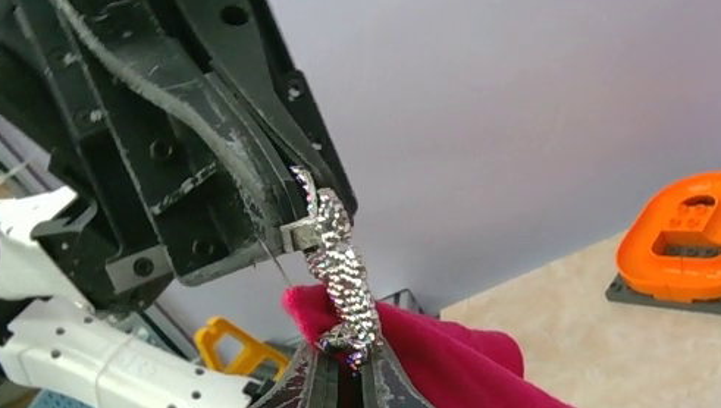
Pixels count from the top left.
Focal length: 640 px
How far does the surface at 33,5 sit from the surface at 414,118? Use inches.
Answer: Around 19.3 in, point to point.
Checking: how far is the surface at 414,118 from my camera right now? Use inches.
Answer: The depth is 25.7 in.
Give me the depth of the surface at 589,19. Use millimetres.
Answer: It's about 590 mm away.
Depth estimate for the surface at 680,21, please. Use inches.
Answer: The surface at 680,21 sits about 23.0 in away.
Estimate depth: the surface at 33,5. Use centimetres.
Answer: 18.5 cm.
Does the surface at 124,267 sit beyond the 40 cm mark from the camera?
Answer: no
